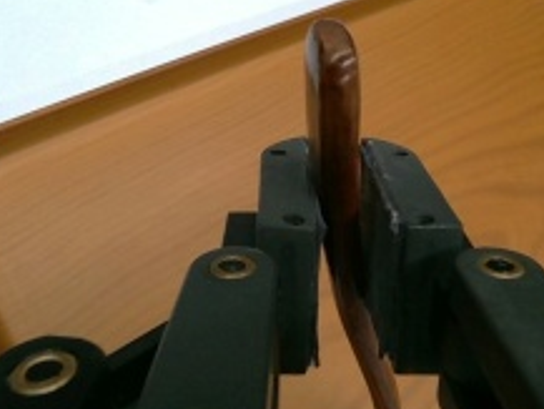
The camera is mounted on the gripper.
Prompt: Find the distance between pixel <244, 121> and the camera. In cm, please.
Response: About 24.2 centimeters.

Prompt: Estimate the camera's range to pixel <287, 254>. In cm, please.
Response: 8.2 centimeters.

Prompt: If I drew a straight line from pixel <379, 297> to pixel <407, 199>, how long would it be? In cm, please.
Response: My estimate is 1.7 centimeters.

